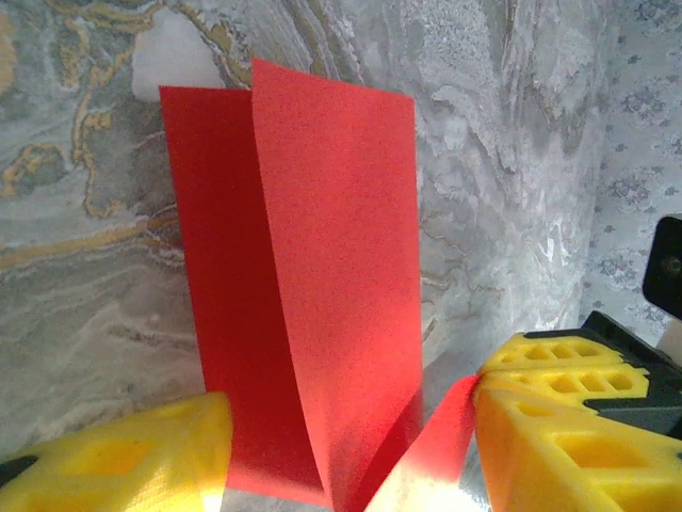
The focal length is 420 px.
[request] For this image, is pixel (548, 32) less than 0.2 m away from the camera?
A: No
B: Yes
[reply] A: No
[request] For this image, is pixel (227, 134) less than 0.14 m away from the camera?
A: Yes
B: No
[reply] A: Yes
[request] For this image, is pixel (554, 154) less than 0.7 m away from the camera?
A: No
B: Yes
[reply] B: Yes
[request] For this image, is pixel (508, 237) less than 0.5 m away from the camera?
A: No
B: Yes
[reply] B: Yes
[request] For this image, is pixel (445, 237) less than 0.11 m away from the camera?
A: Yes
B: No
[reply] B: No
[request] For this image, is pixel (12, 164) less than 0.04 m away from the camera?
A: Yes
B: No
[reply] B: No
